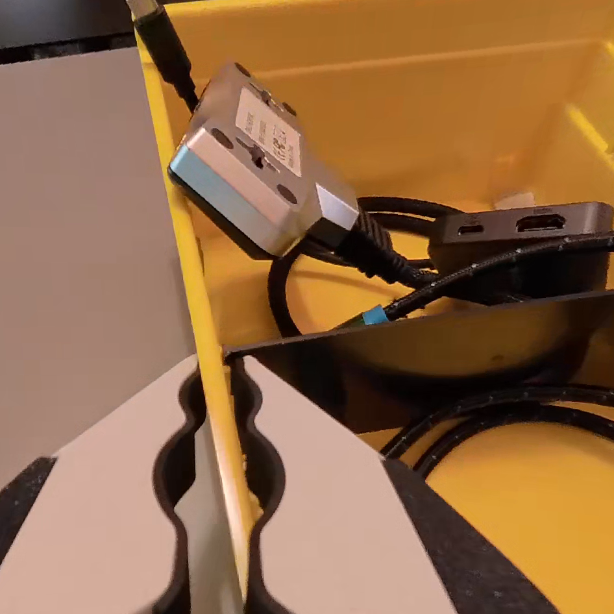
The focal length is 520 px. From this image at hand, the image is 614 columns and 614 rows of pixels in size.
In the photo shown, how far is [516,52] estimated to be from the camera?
281 mm

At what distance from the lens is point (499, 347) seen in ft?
0.64

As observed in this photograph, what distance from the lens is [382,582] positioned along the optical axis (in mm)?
70

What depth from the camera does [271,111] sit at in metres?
0.19

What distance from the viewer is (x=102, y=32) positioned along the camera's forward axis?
40.8 cm

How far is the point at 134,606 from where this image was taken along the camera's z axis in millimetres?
60

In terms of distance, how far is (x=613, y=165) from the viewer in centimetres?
27.9

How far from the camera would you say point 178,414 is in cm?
10.4

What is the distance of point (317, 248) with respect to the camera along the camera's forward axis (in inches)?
9.05
